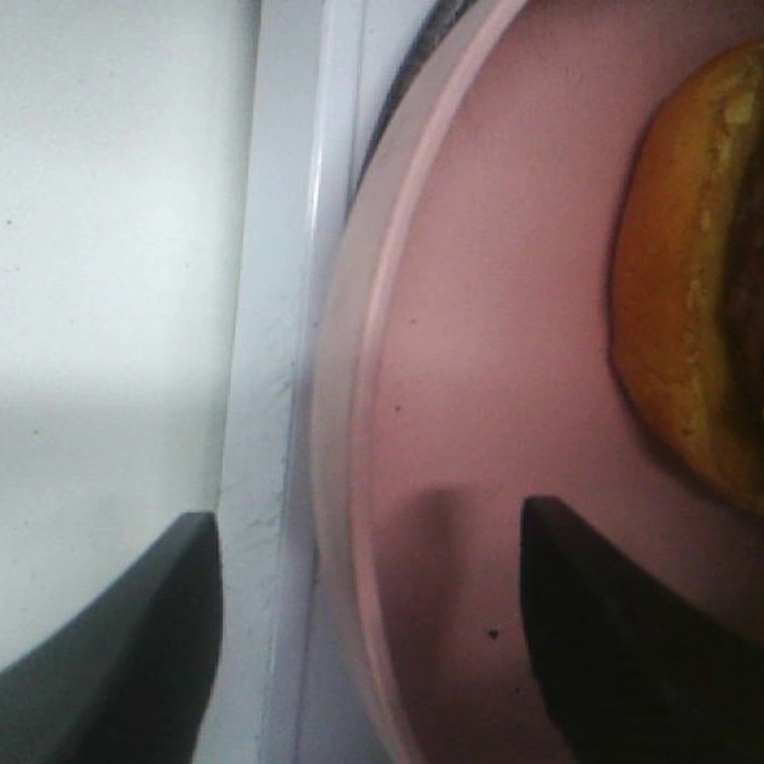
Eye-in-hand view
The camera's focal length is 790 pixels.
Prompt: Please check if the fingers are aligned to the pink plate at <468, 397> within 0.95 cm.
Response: No.

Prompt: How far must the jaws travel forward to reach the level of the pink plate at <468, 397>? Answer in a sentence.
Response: The fingertips would draw even with the pink plate at <468, 397> after a forward move of 4.4 cm.

